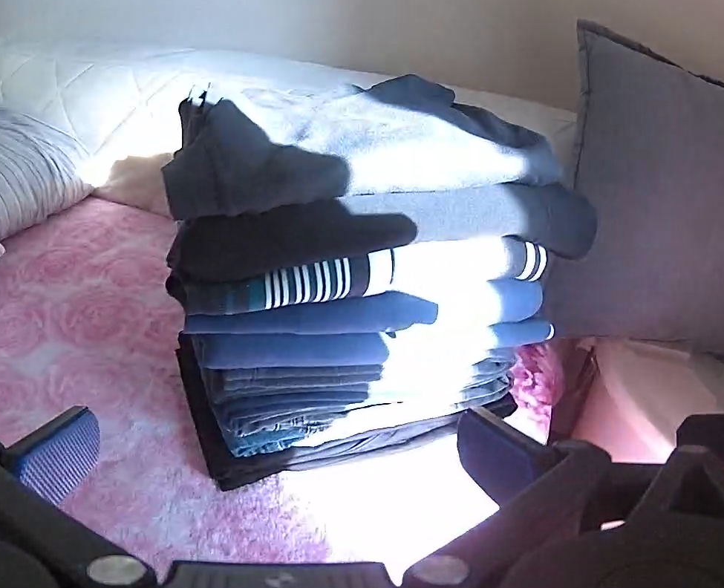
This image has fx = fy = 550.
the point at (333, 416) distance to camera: 22 inches
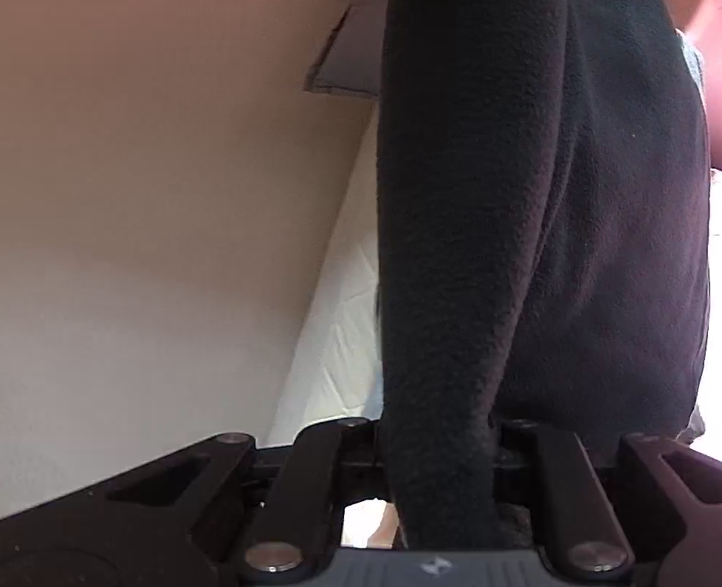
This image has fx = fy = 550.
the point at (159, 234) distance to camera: 36 inches
